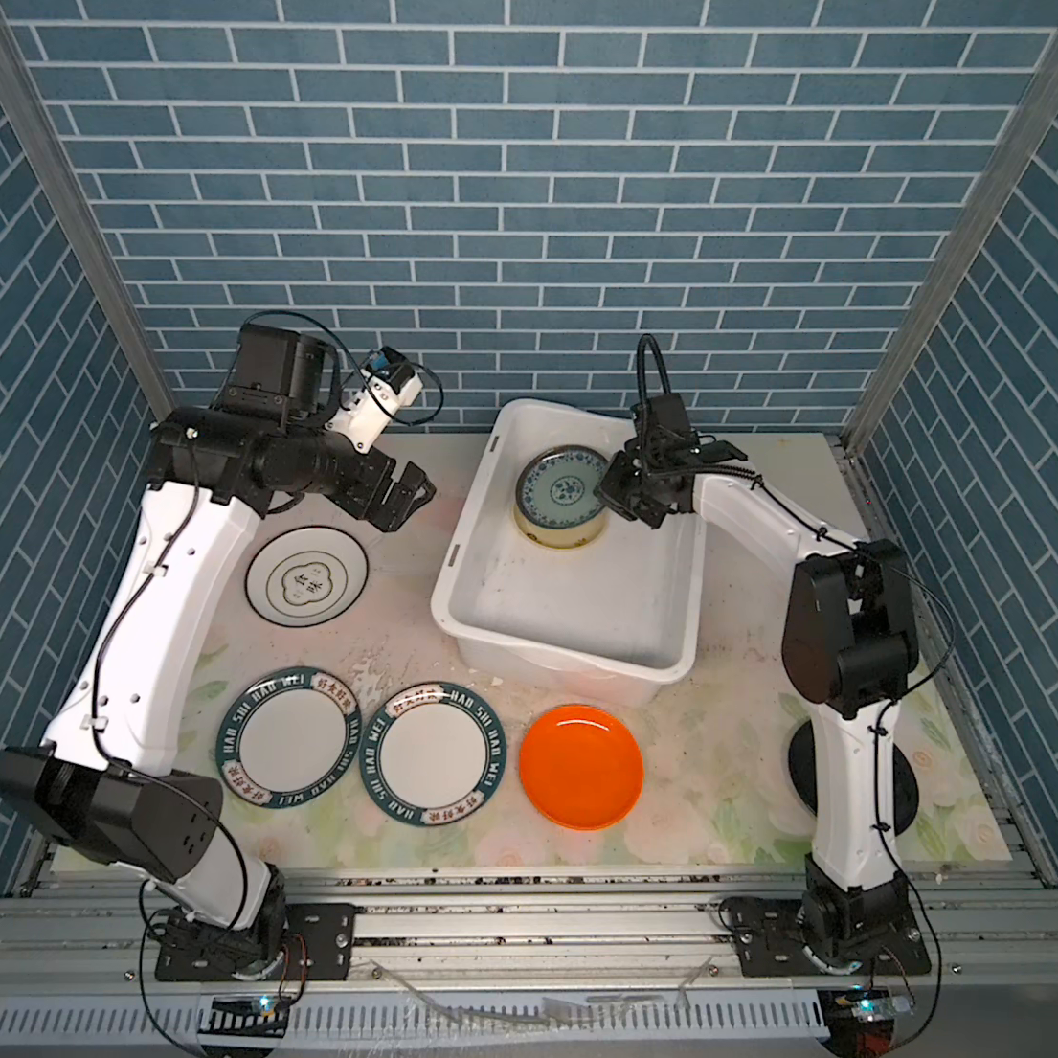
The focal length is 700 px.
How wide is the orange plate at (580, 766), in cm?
15.3
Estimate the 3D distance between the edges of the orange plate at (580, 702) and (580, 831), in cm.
15.4
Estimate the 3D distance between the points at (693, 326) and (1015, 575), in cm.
54.6
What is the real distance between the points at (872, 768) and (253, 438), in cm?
58.0
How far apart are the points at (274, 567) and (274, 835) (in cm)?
37.6
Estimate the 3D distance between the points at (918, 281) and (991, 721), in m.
0.632
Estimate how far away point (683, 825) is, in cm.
83.3
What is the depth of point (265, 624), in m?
1.001
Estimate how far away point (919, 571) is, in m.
1.104
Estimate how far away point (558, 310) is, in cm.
107.1
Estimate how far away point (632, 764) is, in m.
0.869
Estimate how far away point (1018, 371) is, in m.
0.889
